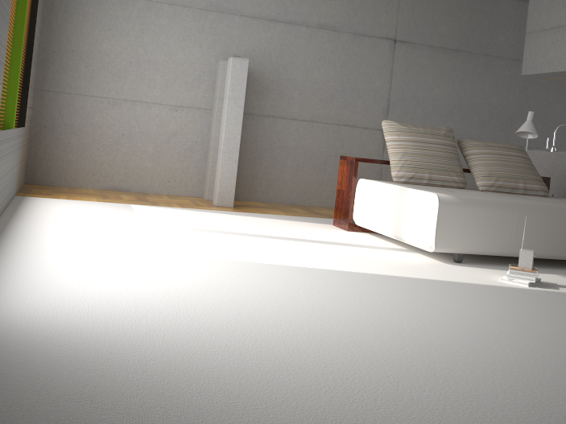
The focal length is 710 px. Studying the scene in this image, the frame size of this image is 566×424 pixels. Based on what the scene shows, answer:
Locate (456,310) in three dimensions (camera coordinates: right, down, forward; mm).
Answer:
(912, 518, 3794)

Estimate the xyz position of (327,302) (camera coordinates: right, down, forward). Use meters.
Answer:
(0.23, 0.46, 3.67)

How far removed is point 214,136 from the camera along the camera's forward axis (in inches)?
333

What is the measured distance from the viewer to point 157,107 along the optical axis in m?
8.58

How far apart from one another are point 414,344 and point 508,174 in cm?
427

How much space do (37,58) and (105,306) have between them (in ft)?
18.6

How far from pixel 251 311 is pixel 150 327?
0.56m

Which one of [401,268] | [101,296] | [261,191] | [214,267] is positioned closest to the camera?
[101,296]

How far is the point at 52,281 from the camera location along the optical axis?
353 centimetres

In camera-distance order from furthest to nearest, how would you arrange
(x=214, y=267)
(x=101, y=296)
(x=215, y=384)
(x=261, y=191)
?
1. (x=261, y=191)
2. (x=214, y=267)
3. (x=101, y=296)
4. (x=215, y=384)

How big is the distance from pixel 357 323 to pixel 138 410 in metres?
1.44

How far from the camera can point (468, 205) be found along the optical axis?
5.42 metres

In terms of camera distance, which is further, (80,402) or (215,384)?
(215,384)

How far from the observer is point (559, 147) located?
1028 cm

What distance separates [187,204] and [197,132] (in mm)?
1310

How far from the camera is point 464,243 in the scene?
5439 mm

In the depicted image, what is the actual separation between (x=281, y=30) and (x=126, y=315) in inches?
255

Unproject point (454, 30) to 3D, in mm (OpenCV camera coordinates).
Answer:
(2367, -2504, 9570)

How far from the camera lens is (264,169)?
356 inches

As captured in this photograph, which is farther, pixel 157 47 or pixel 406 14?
pixel 406 14

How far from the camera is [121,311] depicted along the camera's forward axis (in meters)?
3.09

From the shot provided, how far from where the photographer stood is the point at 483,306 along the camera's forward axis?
13.1 feet

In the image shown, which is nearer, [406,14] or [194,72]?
[194,72]
